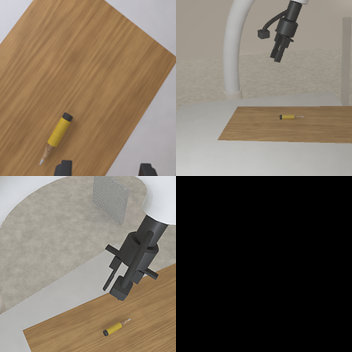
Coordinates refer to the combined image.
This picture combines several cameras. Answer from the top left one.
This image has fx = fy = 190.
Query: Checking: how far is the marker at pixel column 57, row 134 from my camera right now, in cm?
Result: 30.6 cm
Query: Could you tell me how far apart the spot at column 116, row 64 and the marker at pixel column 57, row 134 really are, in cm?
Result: 16.0 cm
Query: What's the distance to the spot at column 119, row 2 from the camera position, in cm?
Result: 34.0 cm
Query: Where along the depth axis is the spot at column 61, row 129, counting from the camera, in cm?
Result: 30.7 cm
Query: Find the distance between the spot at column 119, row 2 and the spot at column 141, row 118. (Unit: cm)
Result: 21.6 cm
